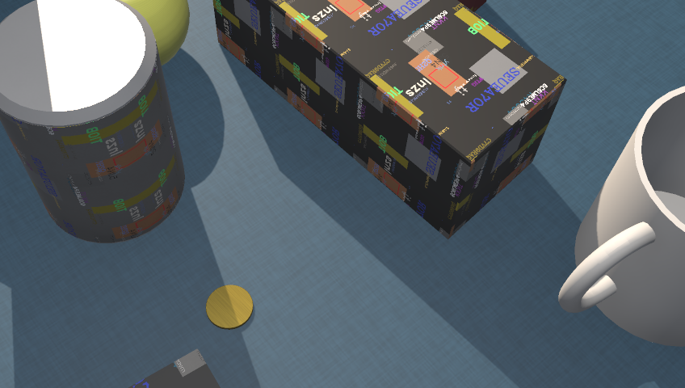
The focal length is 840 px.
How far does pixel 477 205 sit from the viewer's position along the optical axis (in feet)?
1.45

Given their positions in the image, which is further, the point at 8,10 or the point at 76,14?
the point at 8,10

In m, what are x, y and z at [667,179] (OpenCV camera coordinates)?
(0.173, -0.008, 0.448)

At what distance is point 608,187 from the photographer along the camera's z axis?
1.295ft

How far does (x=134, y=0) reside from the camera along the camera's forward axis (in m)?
0.44

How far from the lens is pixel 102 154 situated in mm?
364

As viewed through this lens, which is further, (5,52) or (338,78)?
(338,78)

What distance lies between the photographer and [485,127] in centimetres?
38.9

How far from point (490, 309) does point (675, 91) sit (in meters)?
0.14

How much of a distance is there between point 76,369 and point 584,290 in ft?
0.78

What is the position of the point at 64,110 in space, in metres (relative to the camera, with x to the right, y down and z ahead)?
(-0.112, -0.034, 0.340)

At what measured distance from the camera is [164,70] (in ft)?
1.62

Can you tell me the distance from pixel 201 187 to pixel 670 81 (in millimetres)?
284

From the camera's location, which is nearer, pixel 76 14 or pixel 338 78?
pixel 76 14

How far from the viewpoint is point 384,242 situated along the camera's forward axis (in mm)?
439

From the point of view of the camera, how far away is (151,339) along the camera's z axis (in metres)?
0.41

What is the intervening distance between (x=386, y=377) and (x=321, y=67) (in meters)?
0.16

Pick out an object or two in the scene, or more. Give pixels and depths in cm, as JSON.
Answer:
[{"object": "coin", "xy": [229, 307], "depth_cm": 41.5}, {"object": "mug", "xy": [658, 235], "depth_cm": 35.6}, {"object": "can", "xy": [90, 116], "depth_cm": 34.3}]
